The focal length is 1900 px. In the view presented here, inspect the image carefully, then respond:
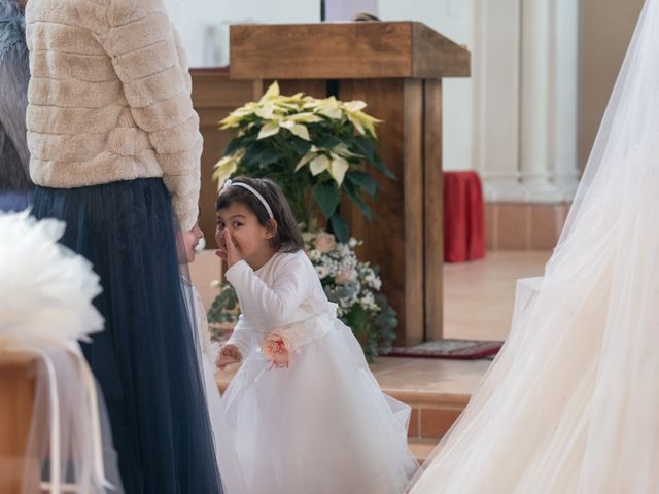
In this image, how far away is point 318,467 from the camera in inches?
204

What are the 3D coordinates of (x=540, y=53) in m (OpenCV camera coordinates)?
(1.58, -1.45, 14.21)

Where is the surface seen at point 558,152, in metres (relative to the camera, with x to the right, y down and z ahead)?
(1.74, -0.72, 14.41)

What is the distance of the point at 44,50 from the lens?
13.7 ft

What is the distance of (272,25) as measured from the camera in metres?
7.34

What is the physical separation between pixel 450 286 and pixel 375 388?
5.76 m

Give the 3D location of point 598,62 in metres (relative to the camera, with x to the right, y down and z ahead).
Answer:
(2.13, -1.46, 15.02)

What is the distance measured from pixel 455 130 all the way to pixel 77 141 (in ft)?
33.3

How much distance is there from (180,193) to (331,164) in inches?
94.3

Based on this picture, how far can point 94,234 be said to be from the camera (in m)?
4.18

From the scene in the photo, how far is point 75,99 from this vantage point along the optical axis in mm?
4137

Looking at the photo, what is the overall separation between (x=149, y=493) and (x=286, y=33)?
11.6ft

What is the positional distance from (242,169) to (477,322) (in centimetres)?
233

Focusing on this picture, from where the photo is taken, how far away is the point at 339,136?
267 inches

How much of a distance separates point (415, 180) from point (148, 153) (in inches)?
130

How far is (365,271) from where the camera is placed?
6952 millimetres

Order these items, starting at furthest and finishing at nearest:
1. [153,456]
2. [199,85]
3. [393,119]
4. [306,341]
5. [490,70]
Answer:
[490,70] > [199,85] > [393,119] > [306,341] > [153,456]

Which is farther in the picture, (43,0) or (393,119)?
(393,119)

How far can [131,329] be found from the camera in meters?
4.15

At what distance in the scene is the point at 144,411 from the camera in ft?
13.5

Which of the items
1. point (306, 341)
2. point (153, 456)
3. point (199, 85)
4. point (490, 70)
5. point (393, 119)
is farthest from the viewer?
point (490, 70)

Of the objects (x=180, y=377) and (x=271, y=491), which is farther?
(x=271, y=491)

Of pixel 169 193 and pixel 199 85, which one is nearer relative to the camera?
pixel 169 193
